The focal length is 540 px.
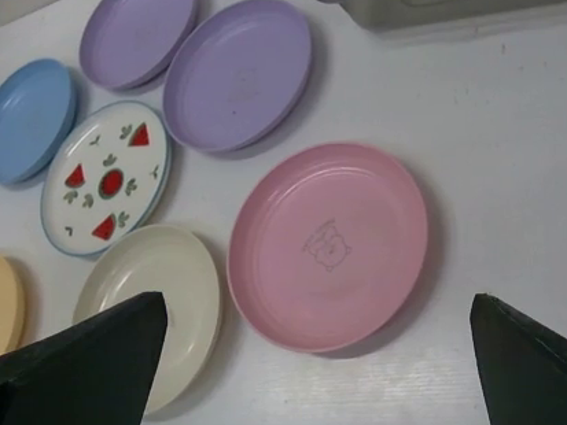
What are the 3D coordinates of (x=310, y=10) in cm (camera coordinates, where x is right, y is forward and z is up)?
(3.2, 62.8, 23.2)

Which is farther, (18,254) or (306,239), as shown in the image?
(18,254)

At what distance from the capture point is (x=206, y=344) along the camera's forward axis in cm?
53.0

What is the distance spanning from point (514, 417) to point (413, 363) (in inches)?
13.13

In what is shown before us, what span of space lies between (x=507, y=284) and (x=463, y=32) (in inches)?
10.02

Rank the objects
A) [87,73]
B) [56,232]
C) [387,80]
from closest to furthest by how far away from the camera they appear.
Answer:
[387,80]
[56,232]
[87,73]

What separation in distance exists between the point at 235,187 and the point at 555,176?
319mm

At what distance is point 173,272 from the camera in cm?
58.7

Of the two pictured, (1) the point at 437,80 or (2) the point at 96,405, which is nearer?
(2) the point at 96,405

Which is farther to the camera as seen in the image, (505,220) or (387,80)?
(387,80)

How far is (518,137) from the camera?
450 mm

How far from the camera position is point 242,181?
0.587 meters

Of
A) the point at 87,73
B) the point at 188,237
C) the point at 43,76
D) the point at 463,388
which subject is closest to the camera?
the point at 463,388

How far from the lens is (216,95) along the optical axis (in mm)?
652

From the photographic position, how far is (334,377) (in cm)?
45.7

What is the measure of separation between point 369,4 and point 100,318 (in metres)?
0.475

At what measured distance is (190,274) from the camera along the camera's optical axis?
57.4cm

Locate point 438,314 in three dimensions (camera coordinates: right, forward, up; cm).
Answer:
(12.8, 43.1, -8.4)

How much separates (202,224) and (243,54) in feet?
0.697

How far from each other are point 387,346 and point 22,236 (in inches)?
20.83

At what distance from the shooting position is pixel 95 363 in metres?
0.112

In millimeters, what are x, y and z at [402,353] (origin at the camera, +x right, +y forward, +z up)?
(99, 434, -117)

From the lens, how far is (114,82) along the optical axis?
2.447 feet
